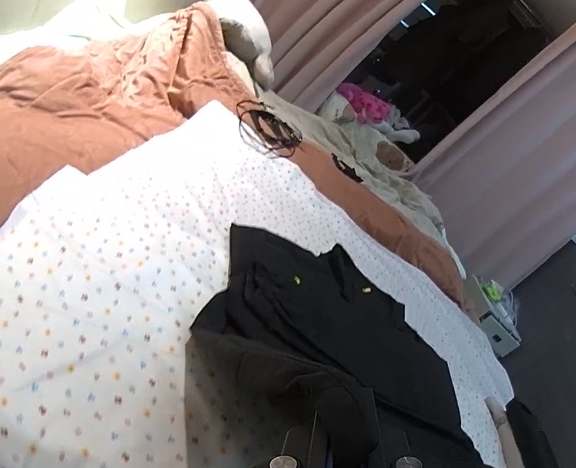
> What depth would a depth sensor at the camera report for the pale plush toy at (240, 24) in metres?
Its depth is about 1.0 metres.
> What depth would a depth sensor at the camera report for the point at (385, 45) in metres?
Its depth is about 2.2 metres.
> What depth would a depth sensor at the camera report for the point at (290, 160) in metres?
Its depth is about 1.0 metres.
